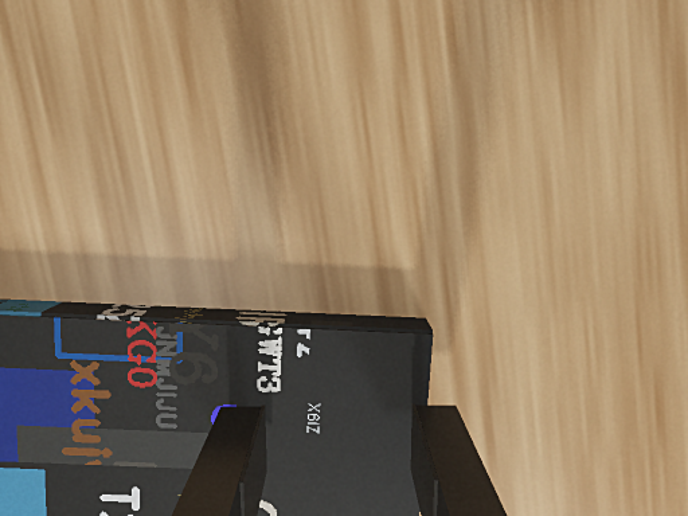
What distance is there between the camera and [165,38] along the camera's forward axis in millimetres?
159

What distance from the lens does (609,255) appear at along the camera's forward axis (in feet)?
0.560

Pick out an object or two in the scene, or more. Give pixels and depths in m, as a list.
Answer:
- book (163, 386): 0.161 m

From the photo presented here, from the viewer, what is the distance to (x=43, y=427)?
16.2 cm

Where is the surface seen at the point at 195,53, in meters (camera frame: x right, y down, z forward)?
(-0.042, -0.058, 0.160)

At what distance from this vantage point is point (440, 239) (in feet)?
0.556

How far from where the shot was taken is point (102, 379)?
0.160 metres

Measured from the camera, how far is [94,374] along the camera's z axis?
0.524 ft

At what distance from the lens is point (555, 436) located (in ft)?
0.590

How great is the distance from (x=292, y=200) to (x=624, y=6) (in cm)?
10.9

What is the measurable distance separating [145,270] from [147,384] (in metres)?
0.034

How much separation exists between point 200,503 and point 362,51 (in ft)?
0.400

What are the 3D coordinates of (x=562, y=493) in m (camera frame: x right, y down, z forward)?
(0.070, 0.076, 0.183)

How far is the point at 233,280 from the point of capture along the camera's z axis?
0.171 m

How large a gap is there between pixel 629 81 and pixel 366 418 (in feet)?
0.403
